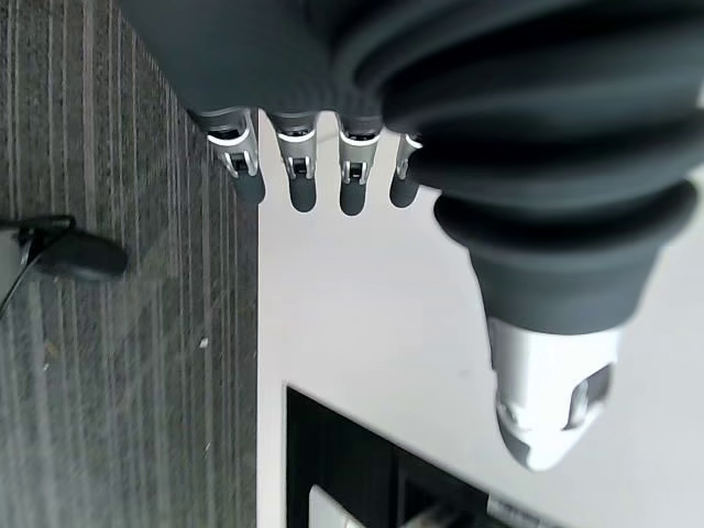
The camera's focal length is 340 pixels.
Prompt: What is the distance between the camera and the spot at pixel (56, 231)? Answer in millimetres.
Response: about 476 mm

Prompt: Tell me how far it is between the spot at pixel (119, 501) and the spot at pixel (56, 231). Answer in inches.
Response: about 17.2 in

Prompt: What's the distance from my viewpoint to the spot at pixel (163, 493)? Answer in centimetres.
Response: about 60.5 cm

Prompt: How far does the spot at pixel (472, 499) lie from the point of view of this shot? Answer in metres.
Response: about 0.333 m

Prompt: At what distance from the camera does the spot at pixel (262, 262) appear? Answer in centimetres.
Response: about 68.0 cm

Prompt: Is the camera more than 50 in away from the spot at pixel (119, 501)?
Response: no

